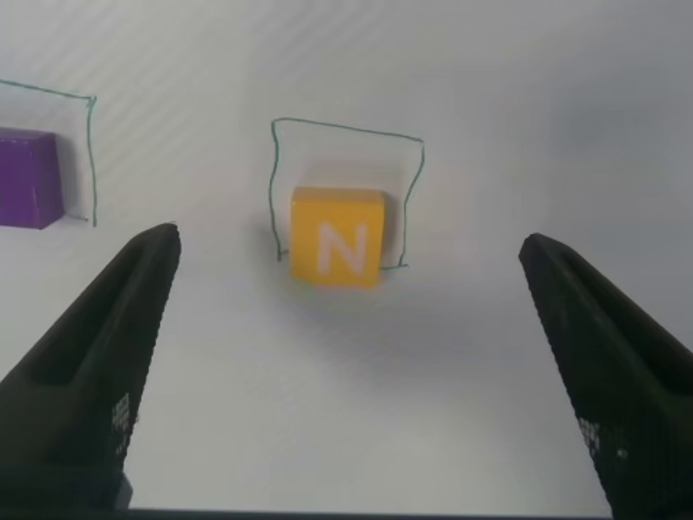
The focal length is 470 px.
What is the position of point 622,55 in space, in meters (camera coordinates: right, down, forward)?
(0.084, -0.062, 0.149)

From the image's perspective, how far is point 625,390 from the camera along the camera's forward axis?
8.6cm

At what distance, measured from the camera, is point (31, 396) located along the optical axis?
0.230 feet

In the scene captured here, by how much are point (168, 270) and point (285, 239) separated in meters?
0.058

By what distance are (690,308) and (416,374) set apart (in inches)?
4.15

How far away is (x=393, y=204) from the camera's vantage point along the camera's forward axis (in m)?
0.164

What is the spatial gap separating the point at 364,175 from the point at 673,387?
103 mm

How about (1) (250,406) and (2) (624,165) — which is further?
(1) (250,406)

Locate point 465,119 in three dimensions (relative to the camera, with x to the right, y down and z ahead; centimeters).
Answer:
(3.8, -4.5, 15.4)

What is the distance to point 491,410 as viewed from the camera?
0.659 feet

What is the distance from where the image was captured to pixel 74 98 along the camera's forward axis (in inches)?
5.71

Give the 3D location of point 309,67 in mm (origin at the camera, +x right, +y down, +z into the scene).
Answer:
(-12, -60, 145)

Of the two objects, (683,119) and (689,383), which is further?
(683,119)

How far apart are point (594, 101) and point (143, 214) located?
15.4 centimetres

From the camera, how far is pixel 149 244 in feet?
0.358

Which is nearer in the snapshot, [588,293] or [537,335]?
[588,293]

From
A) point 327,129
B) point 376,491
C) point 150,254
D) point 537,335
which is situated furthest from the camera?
point 376,491

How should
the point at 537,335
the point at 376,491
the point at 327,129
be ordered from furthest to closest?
1. the point at 376,491
2. the point at 537,335
3. the point at 327,129

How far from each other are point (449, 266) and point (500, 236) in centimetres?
2.0

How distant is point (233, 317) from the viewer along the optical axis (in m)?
0.178

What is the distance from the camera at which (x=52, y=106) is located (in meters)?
0.145

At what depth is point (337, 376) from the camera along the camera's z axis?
19.1 cm

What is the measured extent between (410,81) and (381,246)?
5.5cm
